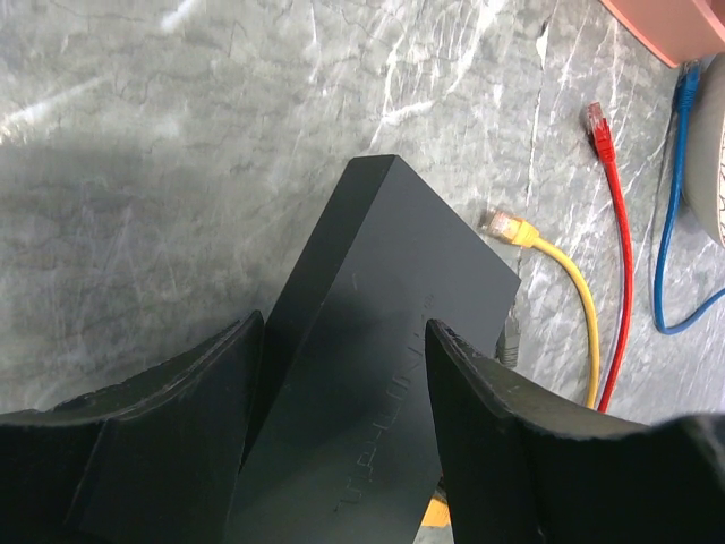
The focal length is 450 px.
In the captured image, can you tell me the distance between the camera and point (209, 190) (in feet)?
0.448

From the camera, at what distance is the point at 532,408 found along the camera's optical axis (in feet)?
0.249

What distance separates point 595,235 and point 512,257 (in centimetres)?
10.1

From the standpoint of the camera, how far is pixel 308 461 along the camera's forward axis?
143 mm

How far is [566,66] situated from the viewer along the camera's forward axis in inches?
9.95

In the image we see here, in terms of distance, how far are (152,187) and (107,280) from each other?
29 mm

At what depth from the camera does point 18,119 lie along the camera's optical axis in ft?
0.346

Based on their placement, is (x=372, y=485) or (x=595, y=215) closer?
(x=372, y=485)

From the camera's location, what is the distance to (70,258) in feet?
0.382

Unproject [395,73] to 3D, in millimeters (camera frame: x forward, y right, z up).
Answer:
(175, 14, 80)

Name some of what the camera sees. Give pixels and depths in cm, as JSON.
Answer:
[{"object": "switch", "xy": [375, 295], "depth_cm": 15.1}]

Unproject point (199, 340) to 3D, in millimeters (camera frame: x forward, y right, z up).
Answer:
(142, -52, -21)

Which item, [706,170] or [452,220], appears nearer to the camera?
[452,220]

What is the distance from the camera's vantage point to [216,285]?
143 mm

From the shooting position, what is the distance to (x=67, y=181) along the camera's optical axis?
113mm

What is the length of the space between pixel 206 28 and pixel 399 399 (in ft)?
0.450

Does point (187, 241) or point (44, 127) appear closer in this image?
point (44, 127)

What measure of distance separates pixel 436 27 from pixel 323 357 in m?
0.145
